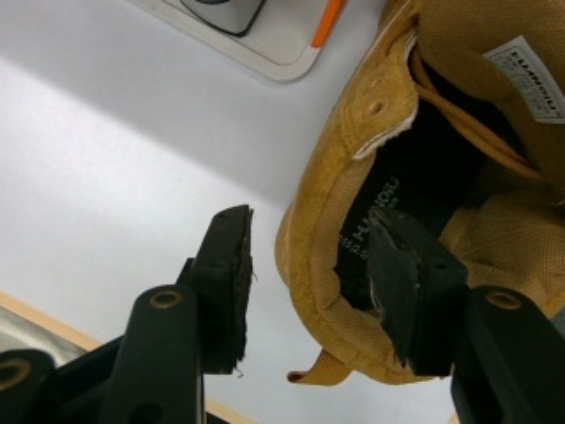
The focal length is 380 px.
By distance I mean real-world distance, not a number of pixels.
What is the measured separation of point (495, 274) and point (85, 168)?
0.866 ft

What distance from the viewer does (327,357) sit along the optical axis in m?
0.15

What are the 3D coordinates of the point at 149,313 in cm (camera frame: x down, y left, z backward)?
(1.8, 2.4, -6.7)

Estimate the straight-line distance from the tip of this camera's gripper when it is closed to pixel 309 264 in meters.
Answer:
0.03

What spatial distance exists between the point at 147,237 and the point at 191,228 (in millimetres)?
34

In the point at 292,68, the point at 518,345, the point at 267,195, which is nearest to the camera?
the point at 518,345

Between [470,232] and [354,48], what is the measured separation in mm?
143

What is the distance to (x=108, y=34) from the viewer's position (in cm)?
25.9

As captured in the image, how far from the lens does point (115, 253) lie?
284mm

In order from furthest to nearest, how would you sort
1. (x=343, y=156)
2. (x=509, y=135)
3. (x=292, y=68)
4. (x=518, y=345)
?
(x=292, y=68)
(x=509, y=135)
(x=343, y=156)
(x=518, y=345)

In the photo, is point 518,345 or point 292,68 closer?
point 518,345

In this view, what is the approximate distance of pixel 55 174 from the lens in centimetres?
27.6

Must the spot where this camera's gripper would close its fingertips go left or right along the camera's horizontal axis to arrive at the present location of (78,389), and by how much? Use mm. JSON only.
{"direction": "left", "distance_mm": 41}

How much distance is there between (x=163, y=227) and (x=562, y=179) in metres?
0.24

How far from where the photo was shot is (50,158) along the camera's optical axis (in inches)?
10.80

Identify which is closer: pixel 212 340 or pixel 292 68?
pixel 212 340

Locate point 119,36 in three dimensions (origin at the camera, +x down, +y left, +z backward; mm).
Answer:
(-120, 112, -259)

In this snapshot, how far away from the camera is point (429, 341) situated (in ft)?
0.25

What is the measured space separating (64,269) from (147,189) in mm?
92

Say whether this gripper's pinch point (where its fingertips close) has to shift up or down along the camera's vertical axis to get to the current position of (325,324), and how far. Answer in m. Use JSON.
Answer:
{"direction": "down", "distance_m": 0.032}

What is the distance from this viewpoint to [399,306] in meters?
0.08

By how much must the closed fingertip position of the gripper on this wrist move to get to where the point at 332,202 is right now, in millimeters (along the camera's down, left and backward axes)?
(-12, -10, -18)

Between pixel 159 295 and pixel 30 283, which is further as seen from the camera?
pixel 30 283

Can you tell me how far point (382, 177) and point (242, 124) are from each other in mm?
104

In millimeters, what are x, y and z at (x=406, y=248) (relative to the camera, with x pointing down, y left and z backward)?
(8, -27, -85)

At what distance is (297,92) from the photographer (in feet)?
0.86

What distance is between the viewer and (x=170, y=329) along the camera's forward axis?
0.06m
